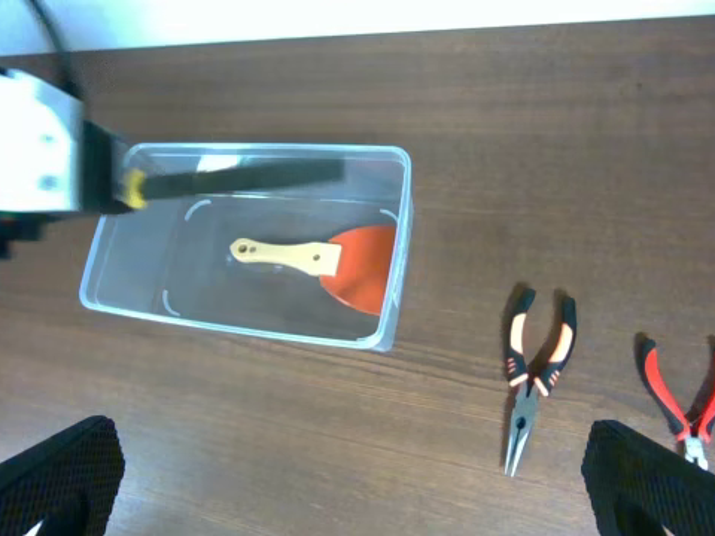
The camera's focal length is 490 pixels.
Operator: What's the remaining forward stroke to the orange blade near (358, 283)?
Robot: Approximately 14.8in.
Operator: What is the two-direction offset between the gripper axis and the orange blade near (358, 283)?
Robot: 0.2in right, 6.0in down.
